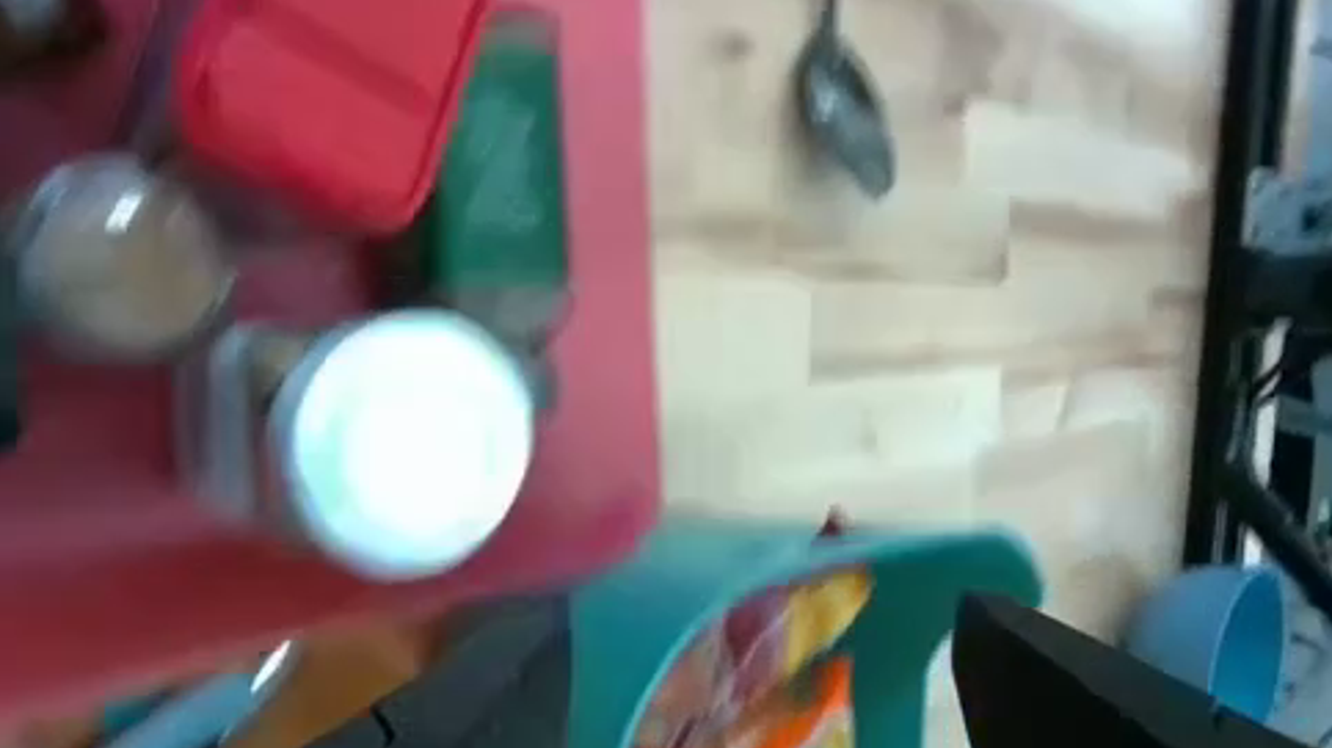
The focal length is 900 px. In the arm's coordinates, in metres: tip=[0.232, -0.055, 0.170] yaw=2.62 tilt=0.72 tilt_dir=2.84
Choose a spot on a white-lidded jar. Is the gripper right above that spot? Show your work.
White-lidded jar: pixel (406, 443)
Going straight down, the gripper lands at: (467, 507)
Offset right in the image ≈ -0.012 m
Offset up in the image ≈ 0.014 m
Image right, in the arm's axes = (cos(yaw), sin(yaw)) = (cos(2.62), sin(2.62)) = (-0.867, 0.498)
Image up, in the arm's axes = (-sin(yaw), cos(yaw)) = (-0.498, -0.867)
Move = offset right · image right + offset up · image up = -0.012 · (-0.867, 0.498) + 0.014 · (-0.498, -0.867) = (0.003, -0.018) m
New position = tip + move = (0.232, -0.055) + (0.003, -0.018) = (0.235, -0.073) m
Length of the move = √(0.003² + (-0.018)²) = 0.018 m
Lined up (within 0.02 m)? 0.018 < 0.02, so yes
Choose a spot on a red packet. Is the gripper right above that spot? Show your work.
Red packet: pixel (321, 78)
Going straight down, the gripper lands at: (467, 507)
Offset right in the image ≈ -0.012 m
Offset up in the image ≈ 0.079 m
Image right, in the arm's axes = (cos(yaw), sin(yaw)) = (cos(2.62), sin(2.62)) = (-0.867, 0.498)
Image up, in the arm's axes = (-sin(yaw), cos(yaw)) = (-0.498, -0.867)
Move = offset right · image right + offset up · image up = -0.012 · (-0.867, 0.498) + 0.079 · (-0.498, -0.867) = (-0.029, -0.074) m
New position = tip + move = (0.232, -0.055) + (-0.029, -0.074) = (0.203, -0.129) m
Length of the move = √((-0.029)² + (-0.074)²) = 0.079 m
Lined up (within 0.02 m)? 0.079 ≥ 0.02, so no
